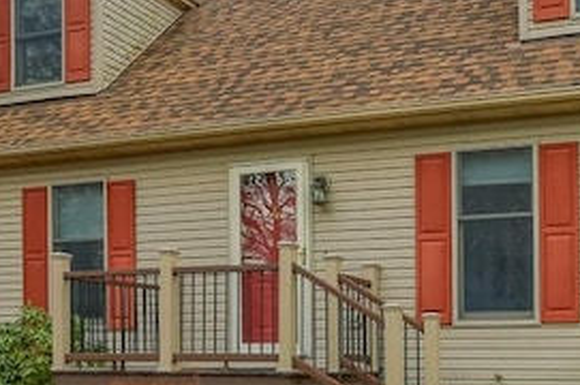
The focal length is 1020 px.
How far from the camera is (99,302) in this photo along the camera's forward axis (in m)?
11.4

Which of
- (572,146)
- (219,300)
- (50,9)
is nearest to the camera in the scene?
(572,146)

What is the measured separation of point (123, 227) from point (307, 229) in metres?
2.29

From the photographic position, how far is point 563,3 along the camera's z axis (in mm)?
9354

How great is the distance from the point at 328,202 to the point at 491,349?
85.1 inches

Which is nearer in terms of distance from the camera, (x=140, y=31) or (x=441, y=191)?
(x=441, y=191)

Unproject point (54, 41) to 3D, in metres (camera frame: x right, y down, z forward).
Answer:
(-2.82, -1.83, 12.65)

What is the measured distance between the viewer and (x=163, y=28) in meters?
13.2

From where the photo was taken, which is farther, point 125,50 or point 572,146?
point 125,50

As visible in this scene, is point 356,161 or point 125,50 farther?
point 125,50

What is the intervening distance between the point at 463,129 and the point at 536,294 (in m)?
1.66

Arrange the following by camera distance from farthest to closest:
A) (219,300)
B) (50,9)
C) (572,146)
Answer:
(50,9) > (219,300) > (572,146)

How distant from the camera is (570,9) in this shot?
9.32 metres

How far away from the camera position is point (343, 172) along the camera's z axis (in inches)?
395

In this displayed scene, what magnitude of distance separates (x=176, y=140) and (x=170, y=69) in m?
1.69

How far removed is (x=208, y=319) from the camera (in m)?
10.7

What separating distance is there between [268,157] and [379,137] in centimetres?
126

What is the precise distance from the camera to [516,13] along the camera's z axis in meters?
10.1

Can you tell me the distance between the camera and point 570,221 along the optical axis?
8820mm

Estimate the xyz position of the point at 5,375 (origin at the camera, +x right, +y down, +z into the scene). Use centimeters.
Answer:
(-259, 168, 979)

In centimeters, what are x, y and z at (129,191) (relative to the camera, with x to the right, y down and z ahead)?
(-172, -2, 1132)

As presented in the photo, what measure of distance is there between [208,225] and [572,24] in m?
4.24

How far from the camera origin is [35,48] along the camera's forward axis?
42.0ft
